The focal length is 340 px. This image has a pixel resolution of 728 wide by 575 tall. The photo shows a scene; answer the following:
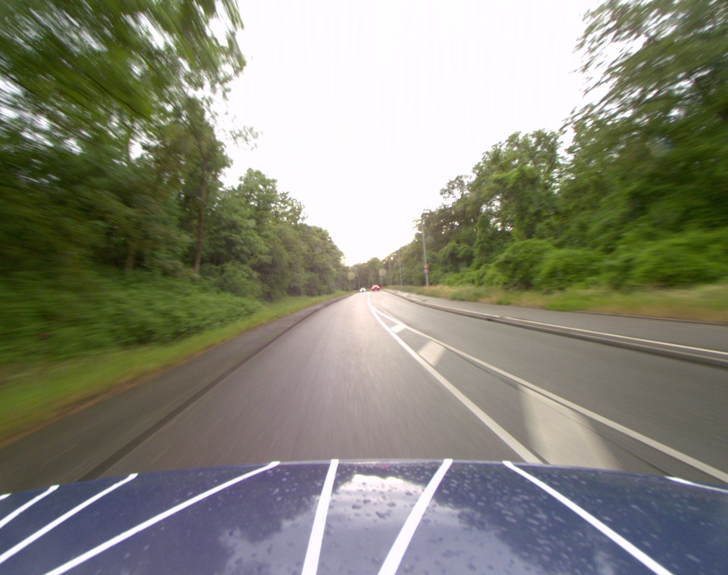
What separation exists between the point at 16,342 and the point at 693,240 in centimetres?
2083

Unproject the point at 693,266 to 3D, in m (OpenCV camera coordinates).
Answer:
(11.24, -0.70, 12.69)

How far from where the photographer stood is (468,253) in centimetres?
4810

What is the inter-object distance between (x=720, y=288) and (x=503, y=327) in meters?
6.25

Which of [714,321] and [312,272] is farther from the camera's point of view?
[312,272]

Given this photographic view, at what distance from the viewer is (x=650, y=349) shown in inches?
300

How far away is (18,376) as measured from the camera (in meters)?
5.90

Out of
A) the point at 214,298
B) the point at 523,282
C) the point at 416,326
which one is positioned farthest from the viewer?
the point at 523,282

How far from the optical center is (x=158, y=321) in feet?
32.5

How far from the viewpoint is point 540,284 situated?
1855cm

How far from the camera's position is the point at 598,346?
8.36 metres

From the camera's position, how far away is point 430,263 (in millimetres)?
52677

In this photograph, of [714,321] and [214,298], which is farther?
[214,298]

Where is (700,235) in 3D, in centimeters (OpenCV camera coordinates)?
(1333, -208, 1476)

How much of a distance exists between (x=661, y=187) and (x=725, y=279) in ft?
26.7

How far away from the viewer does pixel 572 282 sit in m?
17.3

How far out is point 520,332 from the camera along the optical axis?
11399 mm

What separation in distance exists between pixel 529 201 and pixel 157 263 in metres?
23.4

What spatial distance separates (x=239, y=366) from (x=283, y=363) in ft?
3.25

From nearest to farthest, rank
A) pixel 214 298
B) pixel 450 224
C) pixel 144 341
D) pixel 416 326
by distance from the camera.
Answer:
pixel 144 341
pixel 416 326
pixel 214 298
pixel 450 224

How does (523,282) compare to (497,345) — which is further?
(523,282)

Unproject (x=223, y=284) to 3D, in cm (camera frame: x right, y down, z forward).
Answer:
(-821, -16, 1872)

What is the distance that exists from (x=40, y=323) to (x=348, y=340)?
788 centimetres
